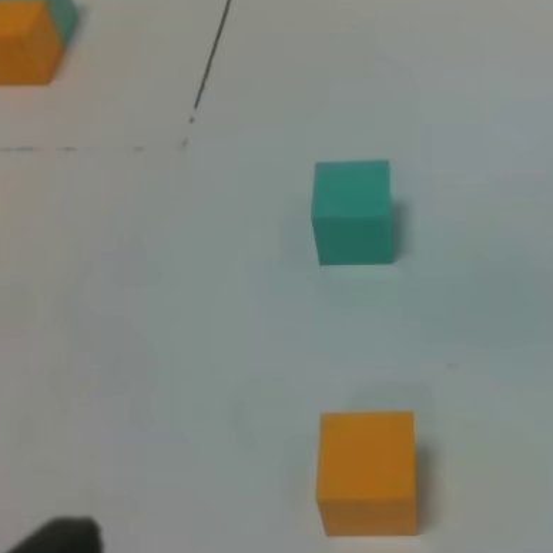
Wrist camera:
How wide should I open the fingers to get around the orange cube near (368, 471)? Use m.
=> 0.041 m
Camera distance of the teal cube near (354, 211)? Use m.
=> 0.441 m
Compute the depth of the orange cube near (368, 471) in camera coordinates. Use m.
=> 0.349 m
